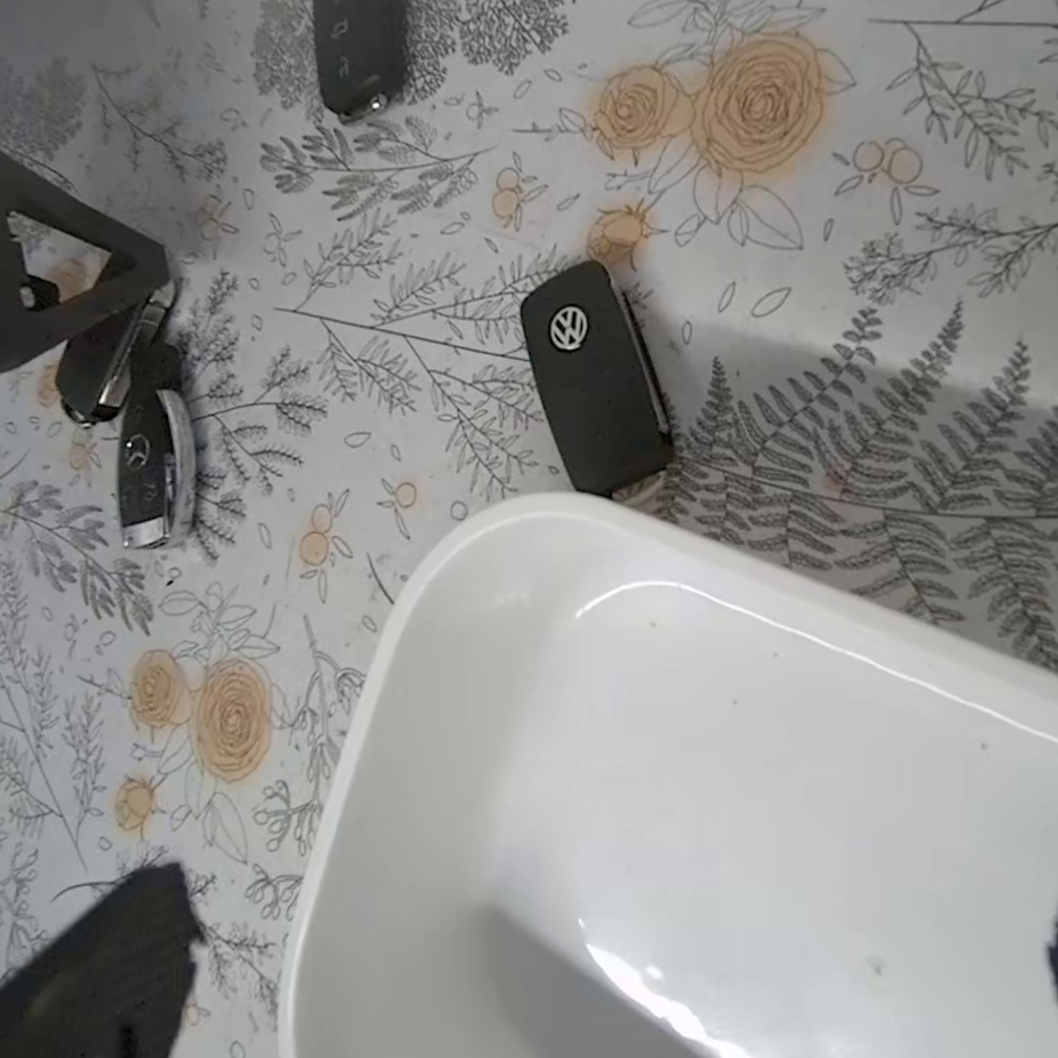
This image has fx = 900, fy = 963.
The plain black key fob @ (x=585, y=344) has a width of 3.4cm.
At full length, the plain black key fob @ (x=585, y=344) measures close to 6.3cm.
